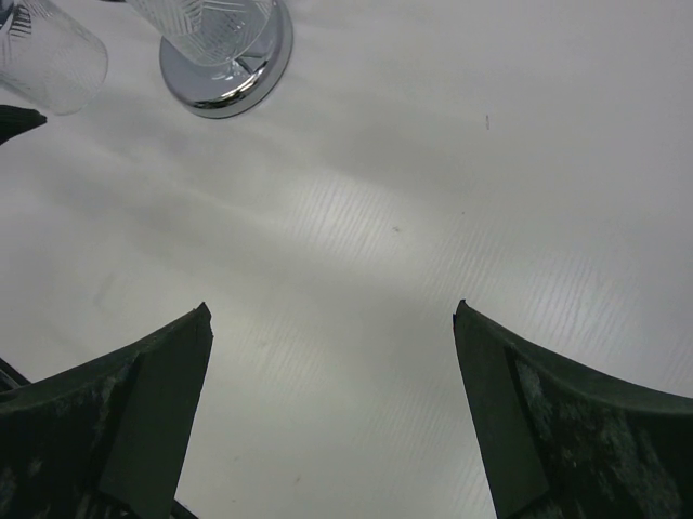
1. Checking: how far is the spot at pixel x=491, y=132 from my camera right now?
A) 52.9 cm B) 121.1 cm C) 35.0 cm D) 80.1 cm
C
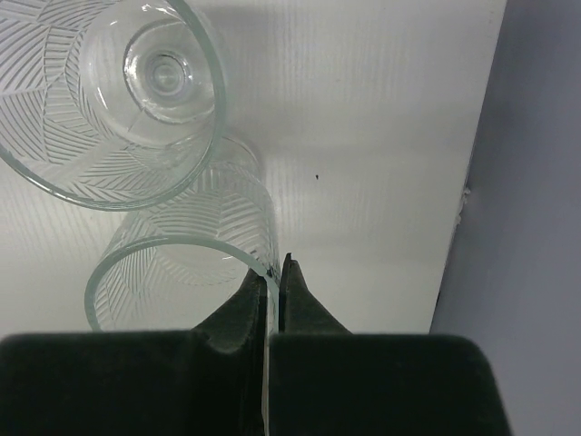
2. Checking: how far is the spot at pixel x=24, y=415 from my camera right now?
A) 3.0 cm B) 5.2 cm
A
